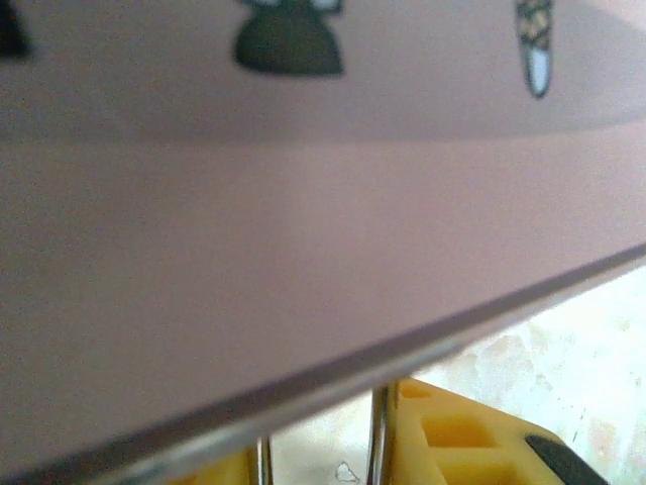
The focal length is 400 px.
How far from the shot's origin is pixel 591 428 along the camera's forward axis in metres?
0.23

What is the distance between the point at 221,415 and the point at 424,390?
40mm

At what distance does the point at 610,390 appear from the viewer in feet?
0.79

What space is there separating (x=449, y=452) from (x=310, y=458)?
80 millimetres

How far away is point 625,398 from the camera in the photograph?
0.836ft

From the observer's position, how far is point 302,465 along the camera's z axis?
12.5cm

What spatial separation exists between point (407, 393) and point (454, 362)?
93mm

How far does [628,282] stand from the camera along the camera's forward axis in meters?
0.24

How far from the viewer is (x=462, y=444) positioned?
6.2 cm

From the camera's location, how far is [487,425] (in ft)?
0.22

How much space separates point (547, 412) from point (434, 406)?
0.568ft

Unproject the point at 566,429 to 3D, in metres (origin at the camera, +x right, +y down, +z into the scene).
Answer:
(0.138, 0.101, 0.216)

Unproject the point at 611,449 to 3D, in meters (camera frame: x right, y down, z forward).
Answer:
(0.186, 0.128, 0.248)

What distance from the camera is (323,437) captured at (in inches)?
5.06

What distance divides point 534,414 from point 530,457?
6.64 inches

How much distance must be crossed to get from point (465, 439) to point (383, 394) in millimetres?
19

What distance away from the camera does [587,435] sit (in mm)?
231

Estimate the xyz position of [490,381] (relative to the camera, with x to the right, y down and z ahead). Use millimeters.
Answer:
(77, 60, 175)
